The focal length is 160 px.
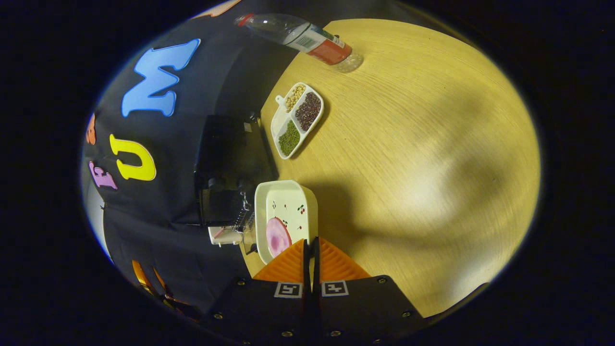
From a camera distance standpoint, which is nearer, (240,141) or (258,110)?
(240,141)

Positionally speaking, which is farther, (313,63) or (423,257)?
(313,63)

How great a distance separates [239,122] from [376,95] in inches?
15.06

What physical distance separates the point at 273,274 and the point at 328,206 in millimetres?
158

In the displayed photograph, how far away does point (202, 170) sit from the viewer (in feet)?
0.80

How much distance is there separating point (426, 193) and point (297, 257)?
13.7cm

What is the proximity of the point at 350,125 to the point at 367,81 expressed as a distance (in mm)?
83

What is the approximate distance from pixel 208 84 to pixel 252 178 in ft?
1.18

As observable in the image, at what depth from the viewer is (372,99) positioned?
16.7 centimetres

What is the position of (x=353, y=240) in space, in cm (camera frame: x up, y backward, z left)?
(-9.9, -18.6, -6.1)

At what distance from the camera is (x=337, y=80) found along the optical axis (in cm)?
21.3

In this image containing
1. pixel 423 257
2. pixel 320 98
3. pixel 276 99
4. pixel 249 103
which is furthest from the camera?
pixel 249 103

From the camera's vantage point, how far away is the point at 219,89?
33.8 cm

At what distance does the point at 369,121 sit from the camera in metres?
0.17

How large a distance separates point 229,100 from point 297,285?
536 millimetres

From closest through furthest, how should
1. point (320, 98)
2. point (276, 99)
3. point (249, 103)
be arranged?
point (320, 98) < point (276, 99) < point (249, 103)

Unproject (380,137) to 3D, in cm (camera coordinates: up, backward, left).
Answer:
(5.3, -16.2, -8.6)

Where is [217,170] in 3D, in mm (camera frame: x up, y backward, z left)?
(12, -262, 177)

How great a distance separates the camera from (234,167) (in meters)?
0.29

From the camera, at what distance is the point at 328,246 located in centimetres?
11.9

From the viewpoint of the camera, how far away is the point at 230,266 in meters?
0.87

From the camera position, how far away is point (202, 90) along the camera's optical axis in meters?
0.31

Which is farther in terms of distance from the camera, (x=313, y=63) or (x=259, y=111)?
(x=259, y=111)
